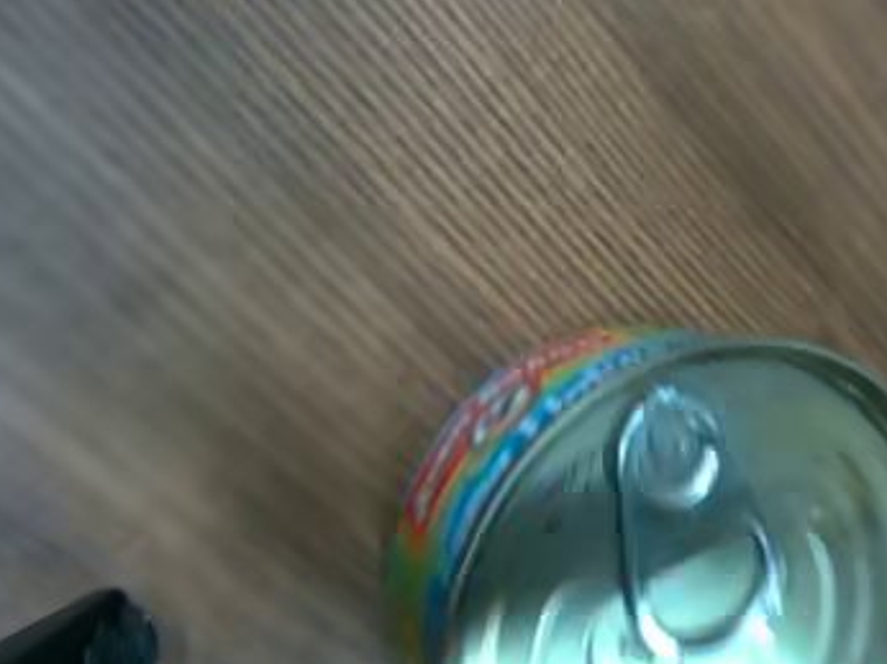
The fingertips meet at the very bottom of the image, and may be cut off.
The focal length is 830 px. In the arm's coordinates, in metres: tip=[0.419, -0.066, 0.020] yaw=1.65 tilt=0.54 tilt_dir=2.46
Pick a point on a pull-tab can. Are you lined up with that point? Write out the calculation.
Pull-tab can: at (678, 570)
Where the gripper would land: (471, 547)
Error right in the image ≈ 0.016 m
Error up in the image ≈ 0.005 m (as if seen from straight overhead; perspective puts the point's pixel below the landing spot)
Image right, in the arm's axes = (cos(yaw), sin(yaw)) = (cos(1.65), sin(1.65)) = (-0.079, 0.997)
Image up, in the arm's axes = (-sin(yaw), cos(yaw)) = (-0.997, -0.079)
Move = error right × image right + error up × image up = 0.016 × (-0.079, 0.997) + 0.005 × (-0.997, -0.079) = (-0.006, 0.016) m
Goal = tip + move = (0.419, -0.066) + (-0.006, 0.016) = (0.413, -0.050) m
Length of the move = √((-0.006)² + 0.016²) = 0.017 m
Lined up (within 0.02 m)? 0.017 < 0.02, so yes
